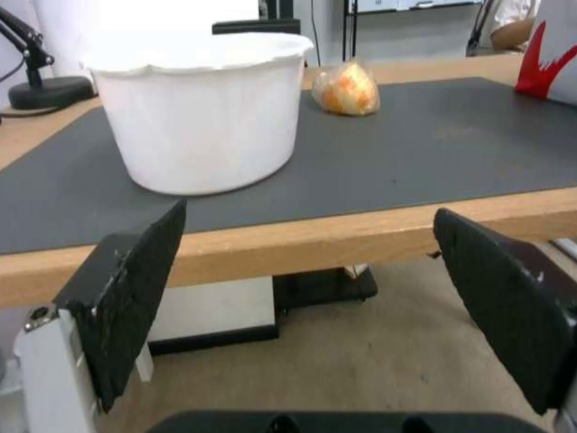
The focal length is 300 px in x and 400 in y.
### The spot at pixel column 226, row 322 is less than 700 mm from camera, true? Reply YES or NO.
NO.

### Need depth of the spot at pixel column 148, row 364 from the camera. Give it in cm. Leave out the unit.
107.7

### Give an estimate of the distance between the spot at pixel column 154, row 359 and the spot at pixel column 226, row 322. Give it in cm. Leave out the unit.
29.2

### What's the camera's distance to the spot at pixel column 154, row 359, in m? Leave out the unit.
1.129

